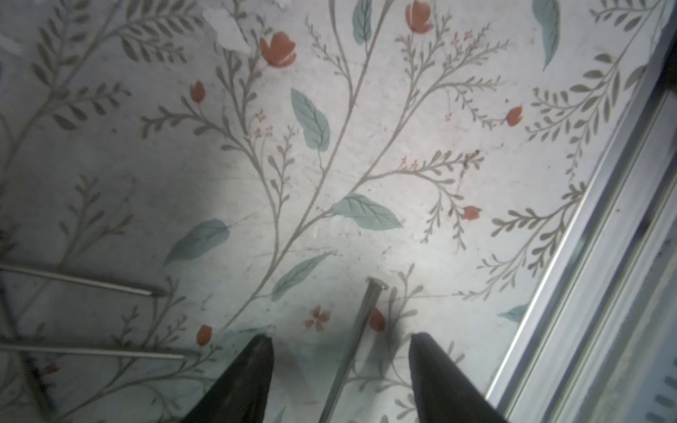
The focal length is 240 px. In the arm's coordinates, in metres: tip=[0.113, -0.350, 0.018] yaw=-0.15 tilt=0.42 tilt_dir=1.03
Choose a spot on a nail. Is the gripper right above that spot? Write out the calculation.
Nail: at (351, 348)
Going straight down, the gripper lands at: (335, 334)
Error right in the picture ≈ 0.007 m
Error up in the picture ≈ -0.007 m
Picture right, in the arm's axes = (cos(yaw), sin(yaw)) = (cos(-0.15), sin(-0.15)) = (0.989, -0.149)
Picture up, in the arm's axes = (-sin(yaw), cos(yaw)) = (0.149, 0.989)
Move = error right × picture right + error up × picture up = 0.007 × (0.989, -0.149) + (-0.007) × (0.149, 0.989) = (0.006, -0.008) m
New position = tip + move = (0.113, -0.350) + (0.006, -0.008) = (0.119, -0.358) m
Length of the move = √(0.006² + (-0.008)²) = 0.010 m
Lined up (within 0.02 m)? 0.010 < 0.02, so yes
